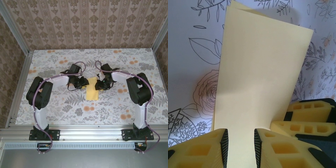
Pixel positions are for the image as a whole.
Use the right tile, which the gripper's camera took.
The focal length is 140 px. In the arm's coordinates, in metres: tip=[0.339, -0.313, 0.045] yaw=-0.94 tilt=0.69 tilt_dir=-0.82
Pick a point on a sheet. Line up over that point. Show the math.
Sheet: at (262, 77)
Where the gripper would land: (219, 115)
Error right in the picture: about 0.047 m
Error up in the picture: about 0.024 m
Picture right, in the arm's axes = (cos(yaw), sin(yaw)) = (cos(-0.94), sin(-0.94)) = (0.590, -0.808)
Picture up, in the arm's axes = (-sin(yaw), cos(yaw)) = (0.808, 0.590)
Move = error right * picture right + error up * picture up = 0.047 * (0.590, -0.808) + 0.024 * (0.808, 0.590) = (0.047, -0.024) m
New position = tip + move = (0.339, -0.313) + (0.047, -0.024) = (0.386, -0.337) m
Distance to move = sqrt(0.047^2 + (-0.024)^2) = 0.053 m
Lined up before the move (within 0.02 m)? 0.053 >= 0.02, so no
